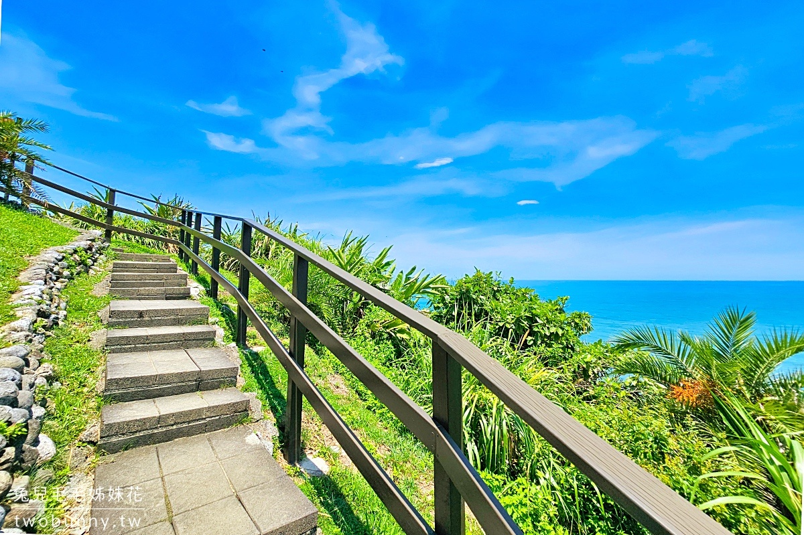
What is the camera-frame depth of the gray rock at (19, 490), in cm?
143.4
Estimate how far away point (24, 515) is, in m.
1.359
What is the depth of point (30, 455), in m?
1.569
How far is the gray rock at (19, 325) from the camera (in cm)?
249.4
